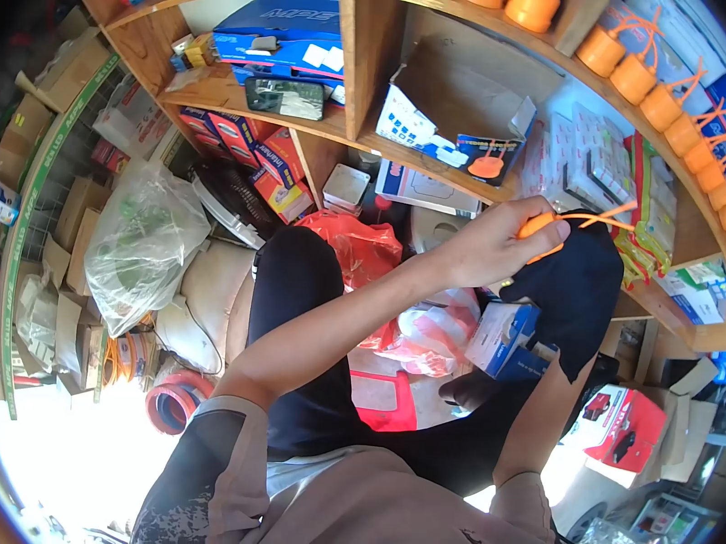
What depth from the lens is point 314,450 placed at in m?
0.381

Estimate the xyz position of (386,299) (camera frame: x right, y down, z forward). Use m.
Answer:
(0.021, 0.025, 0.253)

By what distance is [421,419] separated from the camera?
0.967m

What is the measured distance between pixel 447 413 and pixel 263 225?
96.3cm

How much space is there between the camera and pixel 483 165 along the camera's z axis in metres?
0.375

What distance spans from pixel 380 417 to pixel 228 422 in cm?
46.7

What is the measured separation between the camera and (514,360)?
57.3cm

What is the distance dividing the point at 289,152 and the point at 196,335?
0.691 meters

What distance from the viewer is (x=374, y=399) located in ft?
3.304

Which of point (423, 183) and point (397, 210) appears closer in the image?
point (423, 183)

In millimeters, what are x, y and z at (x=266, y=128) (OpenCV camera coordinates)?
(-271, -399, 674)

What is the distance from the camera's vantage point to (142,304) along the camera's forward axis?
65.4 cm

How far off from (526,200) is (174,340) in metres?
1.163

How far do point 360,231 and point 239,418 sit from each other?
1.668ft

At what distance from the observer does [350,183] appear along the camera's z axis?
2.718ft

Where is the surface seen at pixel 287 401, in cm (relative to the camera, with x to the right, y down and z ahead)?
(-10.6, 18.0, 34.9)

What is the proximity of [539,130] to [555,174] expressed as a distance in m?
0.118

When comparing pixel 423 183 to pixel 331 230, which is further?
pixel 331 230

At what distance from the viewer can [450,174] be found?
434mm

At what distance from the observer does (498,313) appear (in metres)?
0.692
